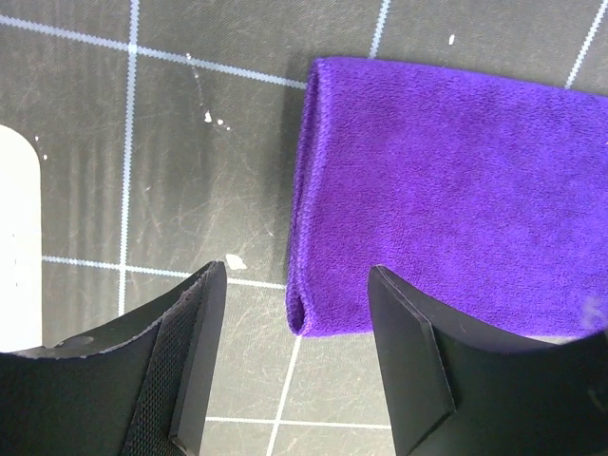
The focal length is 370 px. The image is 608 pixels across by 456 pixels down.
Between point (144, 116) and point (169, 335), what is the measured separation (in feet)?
0.395

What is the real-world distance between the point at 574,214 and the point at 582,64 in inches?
3.10

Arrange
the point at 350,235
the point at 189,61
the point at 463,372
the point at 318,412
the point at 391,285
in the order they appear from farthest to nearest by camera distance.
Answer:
the point at 318,412, the point at 350,235, the point at 189,61, the point at 391,285, the point at 463,372

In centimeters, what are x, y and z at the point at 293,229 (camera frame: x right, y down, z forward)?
(-0.6, 0.0, 19.1)

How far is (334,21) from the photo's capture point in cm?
16.4

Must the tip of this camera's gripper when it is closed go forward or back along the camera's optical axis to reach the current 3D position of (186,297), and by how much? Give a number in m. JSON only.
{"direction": "back", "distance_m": 0.041}

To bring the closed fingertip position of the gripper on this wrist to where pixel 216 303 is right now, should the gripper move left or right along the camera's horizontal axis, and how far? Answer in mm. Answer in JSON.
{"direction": "left", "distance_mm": 29}

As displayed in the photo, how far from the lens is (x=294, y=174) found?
7.44 inches

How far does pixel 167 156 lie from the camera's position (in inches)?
7.03

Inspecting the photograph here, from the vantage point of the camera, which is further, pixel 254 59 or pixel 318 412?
pixel 318 412

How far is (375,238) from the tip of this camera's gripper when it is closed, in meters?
0.060

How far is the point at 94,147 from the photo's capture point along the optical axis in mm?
173

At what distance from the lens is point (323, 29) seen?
0.165m

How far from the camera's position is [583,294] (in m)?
0.226

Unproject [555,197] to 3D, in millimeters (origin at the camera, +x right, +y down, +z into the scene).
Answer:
(137, -18, 202)

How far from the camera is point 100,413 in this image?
59 mm

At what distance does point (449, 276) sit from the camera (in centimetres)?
20.6

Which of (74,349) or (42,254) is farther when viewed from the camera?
(42,254)

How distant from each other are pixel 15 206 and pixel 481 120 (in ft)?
0.735

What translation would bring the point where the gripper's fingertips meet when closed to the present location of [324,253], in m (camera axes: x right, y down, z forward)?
(0.013, -0.007, 0.038)

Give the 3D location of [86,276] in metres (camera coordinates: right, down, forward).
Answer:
(-0.116, 0.025, 0.198)

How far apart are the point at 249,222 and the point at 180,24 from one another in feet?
0.314

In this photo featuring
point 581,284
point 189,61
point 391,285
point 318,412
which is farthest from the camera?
point 318,412

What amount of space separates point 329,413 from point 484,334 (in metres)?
0.213

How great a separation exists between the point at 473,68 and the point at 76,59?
7.14 inches

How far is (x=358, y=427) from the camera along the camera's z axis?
0.886 ft
